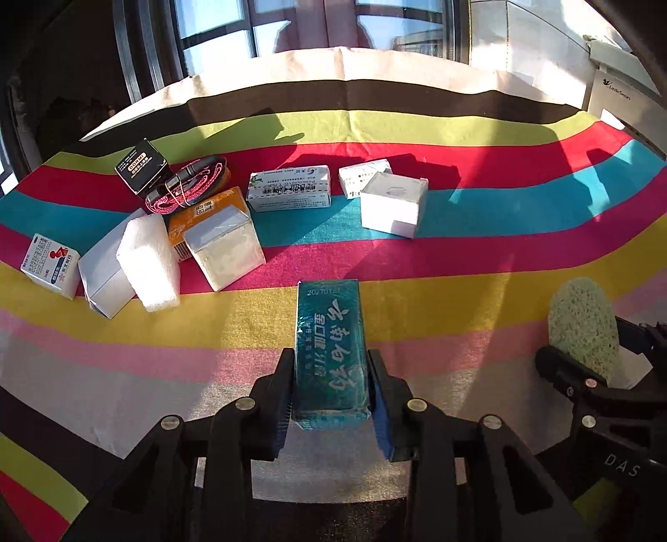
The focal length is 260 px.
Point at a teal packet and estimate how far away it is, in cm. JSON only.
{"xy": [329, 350], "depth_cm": 10.4}
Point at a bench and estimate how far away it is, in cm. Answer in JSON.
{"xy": [479, 124], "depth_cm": 22.9}
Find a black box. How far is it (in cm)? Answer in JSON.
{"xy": [141, 166], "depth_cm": 15.5}
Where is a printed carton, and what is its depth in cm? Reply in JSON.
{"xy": [289, 192], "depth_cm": 20.7}
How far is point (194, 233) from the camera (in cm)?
15.3
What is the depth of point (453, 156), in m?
0.239
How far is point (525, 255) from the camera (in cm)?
17.0
